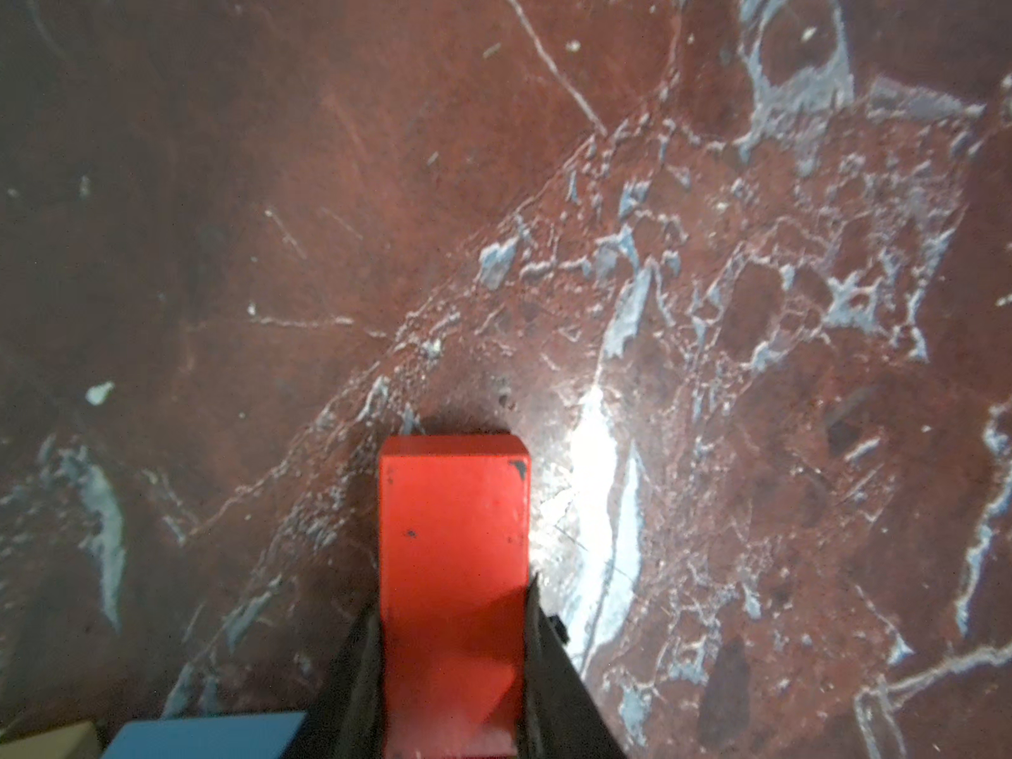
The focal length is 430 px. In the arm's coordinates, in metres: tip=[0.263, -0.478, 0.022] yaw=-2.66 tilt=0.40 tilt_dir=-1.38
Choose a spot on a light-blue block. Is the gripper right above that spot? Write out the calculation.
Light-blue block: pixel (250, 736)
Spot straight below the gripper: (450, 617)
Gap right in the picture ~ -0.044 m
Gap up in the picture ~ -0.021 m
Picture right, in the arm's axes = (cos(yaw), sin(yaw)) = (cos(-2.66), sin(-2.66)) = (-0.886, -0.463)
Picture up, in the arm's axes = (-sin(yaw), cos(yaw)) = (0.463, -0.886)
Move = gap right * picture right + gap up * picture up = -0.044 * (-0.886, -0.463) + (-0.021) * (0.463, -0.886) = (0.029, 0.039) m
Goal = tip + move = (0.263, -0.478) + (0.029, 0.039) = (0.292, -0.439) m
Length of the move = sqrt(0.029**2 + 0.039**2) = 0.049 m
Lined up (within 0.02 m)? 0.049 >= 0.02, so no
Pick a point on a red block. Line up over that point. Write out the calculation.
Red block: pixel (453, 481)
Spot straight below the gripper: (450, 617)
Gap right in the picture ~ -0.001 m
Gap up in the picture ~ 0.033 m
Picture right, in the arm's axes = (cos(yaw), sin(yaw)) = (cos(-2.66), sin(-2.66)) = (-0.886, -0.463)
Picture up, in the arm's axes = (-sin(yaw), cos(yaw)) = (0.463, -0.886)
Move = gap right * picture right + gap up * picture up = -0.001 * (-0.886, -0.463) + 0.033 * (0.463, -0.886) = (0.016, -0.029) m
Goal = tip + move = (0.263, -0.478) + (0.016, -0.029) = (0.279, -0.507) m
Length of the move = sqrt(0.016**2 + (-0.029)**2) = 0.033 m
Lined up already (within 0.02 m)? 0.033 >= 0.02, so no
